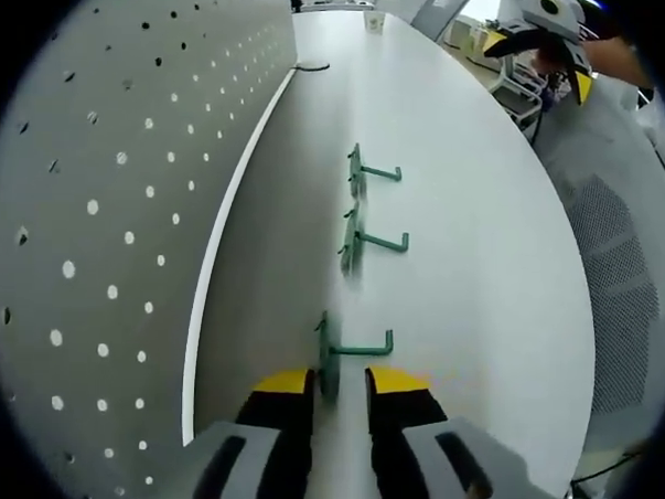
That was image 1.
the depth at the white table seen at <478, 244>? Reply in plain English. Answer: The white table seen at <478, 244> has a depth from the camera of 15.2 cm.
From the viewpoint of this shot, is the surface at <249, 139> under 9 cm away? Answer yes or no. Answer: no
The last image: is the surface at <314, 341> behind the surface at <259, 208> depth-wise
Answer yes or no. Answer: no
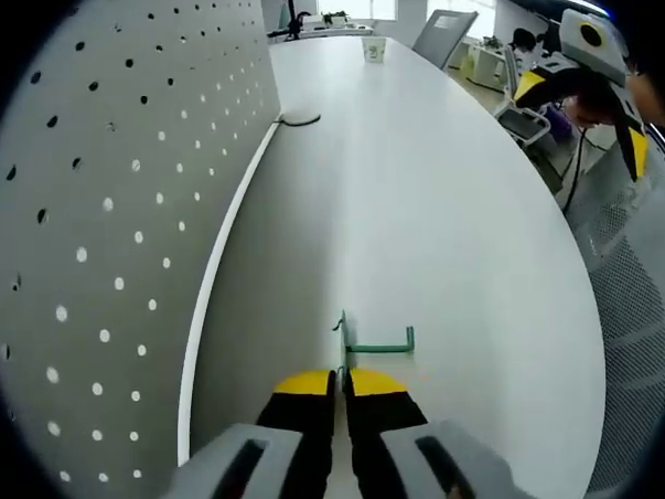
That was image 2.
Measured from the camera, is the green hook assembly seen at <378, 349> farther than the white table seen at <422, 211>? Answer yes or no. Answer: no
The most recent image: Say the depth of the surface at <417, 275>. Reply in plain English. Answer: The surface at <417, 275> appears at a camera distance of 14.9 cm.
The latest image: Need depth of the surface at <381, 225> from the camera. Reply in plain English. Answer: The estimated depth of the surface at <381, 225> from the camera is 17.3 cm.
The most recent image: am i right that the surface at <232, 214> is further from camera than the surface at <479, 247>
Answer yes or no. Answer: yes
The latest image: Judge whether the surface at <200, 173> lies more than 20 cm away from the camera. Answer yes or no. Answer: no
